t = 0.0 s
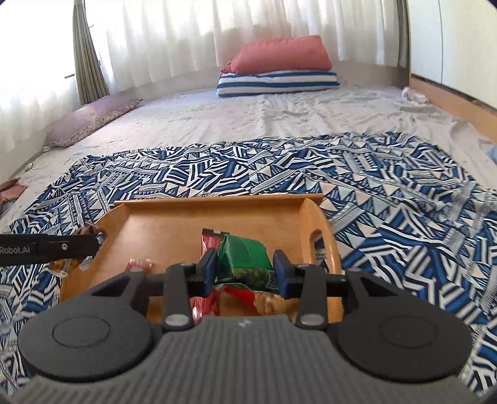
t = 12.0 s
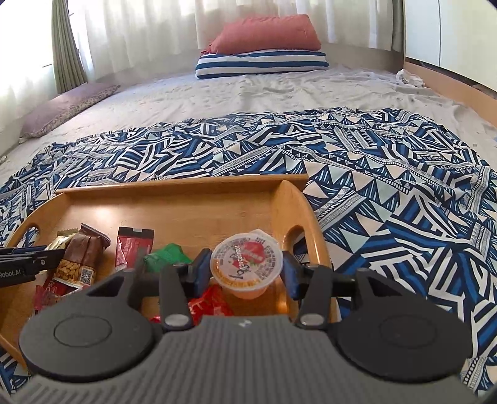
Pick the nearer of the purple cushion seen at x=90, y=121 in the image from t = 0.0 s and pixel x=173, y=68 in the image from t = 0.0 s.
The purple cushion seen at x=90, y=121 in the image from t = 0.0 s.
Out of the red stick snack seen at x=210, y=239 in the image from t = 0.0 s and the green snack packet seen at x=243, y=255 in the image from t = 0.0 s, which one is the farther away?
The red stick snack.
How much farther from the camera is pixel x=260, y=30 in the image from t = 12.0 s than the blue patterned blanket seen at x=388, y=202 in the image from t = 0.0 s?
57.2 cm.
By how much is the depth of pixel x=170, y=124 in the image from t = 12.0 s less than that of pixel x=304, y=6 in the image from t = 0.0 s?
56.8 cm.
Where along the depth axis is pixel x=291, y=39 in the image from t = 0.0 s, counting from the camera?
106.4 cm.
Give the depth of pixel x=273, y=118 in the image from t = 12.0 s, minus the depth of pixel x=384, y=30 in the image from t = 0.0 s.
-58.1 cm.
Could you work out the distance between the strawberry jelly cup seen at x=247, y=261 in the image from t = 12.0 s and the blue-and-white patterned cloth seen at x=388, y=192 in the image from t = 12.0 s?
20.1 cm.
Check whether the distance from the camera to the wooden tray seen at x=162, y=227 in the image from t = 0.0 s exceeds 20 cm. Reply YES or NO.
YES.
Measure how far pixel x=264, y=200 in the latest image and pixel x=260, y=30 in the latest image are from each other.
104.3 cm.
